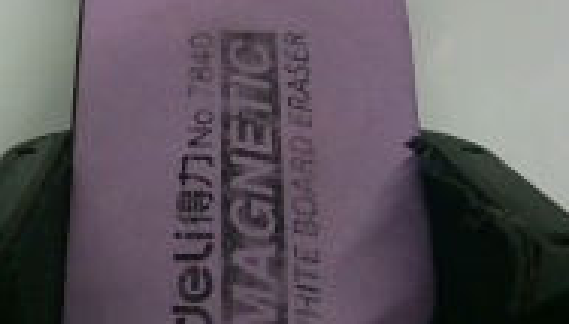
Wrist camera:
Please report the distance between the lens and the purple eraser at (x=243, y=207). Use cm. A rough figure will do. 8cm from the camera.
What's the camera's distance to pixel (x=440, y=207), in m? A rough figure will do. Close to 0.09m.
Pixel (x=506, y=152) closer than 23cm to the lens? yes
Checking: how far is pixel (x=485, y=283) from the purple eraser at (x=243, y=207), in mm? The distance is about 29mm.
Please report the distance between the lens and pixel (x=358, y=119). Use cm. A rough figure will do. Close to 9cm.
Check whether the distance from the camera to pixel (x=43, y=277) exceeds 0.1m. no
